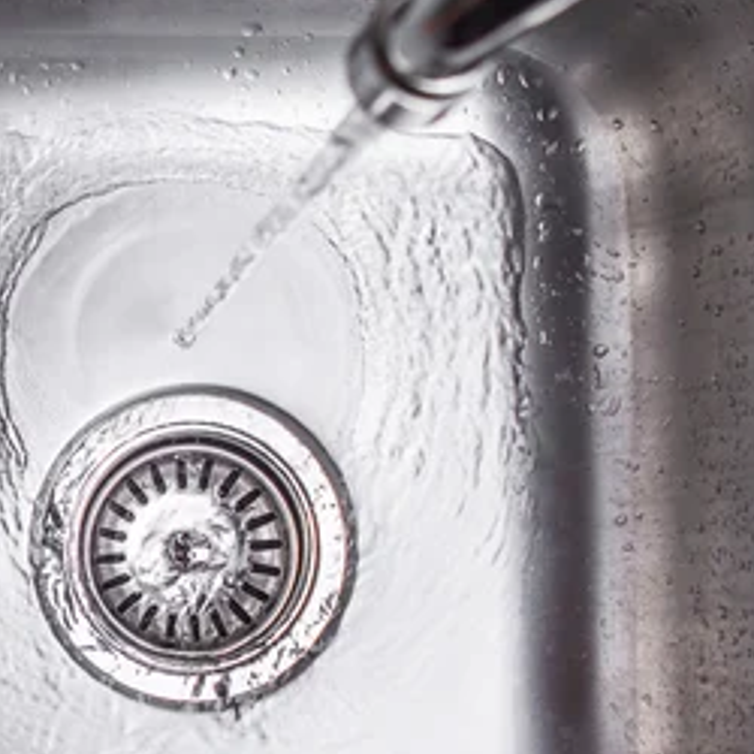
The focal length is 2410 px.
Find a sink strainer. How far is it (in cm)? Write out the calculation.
Position in the image: (194, 547)
Opposite edges: (31, 541), (351, 556)
Size in the image = sqrt((351 - 31)^2 + (556 - 541)^2) = 320 px
Physical size ≈ 11.2 cm
Depth = focal length * physical size / size in the image = 2410 * 11.2 / 320 = 84.3 cm
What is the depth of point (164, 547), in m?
0.849
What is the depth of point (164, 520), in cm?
84.9
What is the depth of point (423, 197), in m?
0.840
